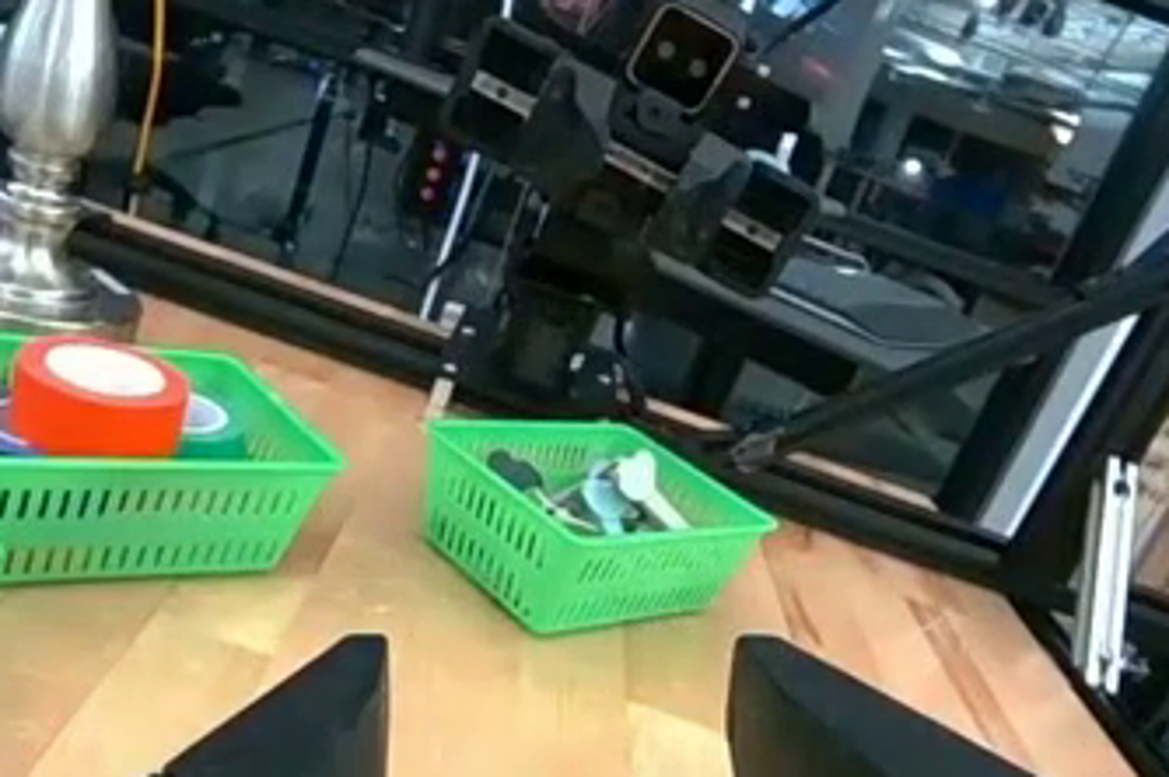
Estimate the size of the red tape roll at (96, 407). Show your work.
Physical size ≈ 6.0 cm
Edges: (12, 397), (187, 397)
Apparent size = 187 - 12 = 175 px
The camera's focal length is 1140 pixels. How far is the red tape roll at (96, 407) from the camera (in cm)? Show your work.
Depth = focal length * physical size / apparent size = 1140 * 6.0 / 175 = 39.1 cm
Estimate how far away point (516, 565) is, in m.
0.505
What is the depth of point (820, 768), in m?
0.084
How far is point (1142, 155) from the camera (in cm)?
334.5
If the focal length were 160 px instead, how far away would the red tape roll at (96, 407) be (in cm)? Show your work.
Depth = focal length * physical size / apparent size = 160 * 6.0 / 175 = 5.5 cm
